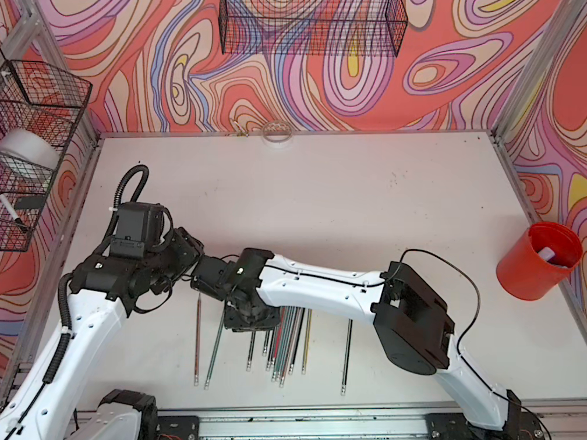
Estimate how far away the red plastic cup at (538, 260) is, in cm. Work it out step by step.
Physical span ≈ 18.4 cm
Endpoints: (507, 291), (570, 228)
Span in pixels = √((570 - 507)² + (291 - 228)²) = 89 px
Focal length ≈ 430 px
Distance = focal length × physical span / span in pixels = 430 × 18.4 / 89 = 88.9 cm
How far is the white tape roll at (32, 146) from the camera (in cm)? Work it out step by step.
Physical span ≈ 10.6 cm
Endpoints: (4, 134), (60, 158)
Span in pixels = √((60 - 4)² + (158 - 134)²) = 61 px
Distance = focal length × physical span / span in pixels = 430 × 10.6 / 61 = 74.7 cm
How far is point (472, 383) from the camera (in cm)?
59.1
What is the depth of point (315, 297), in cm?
56.7
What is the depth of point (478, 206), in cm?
106.4
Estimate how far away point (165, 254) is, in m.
0.677
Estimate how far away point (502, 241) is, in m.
1.024
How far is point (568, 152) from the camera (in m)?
0.983
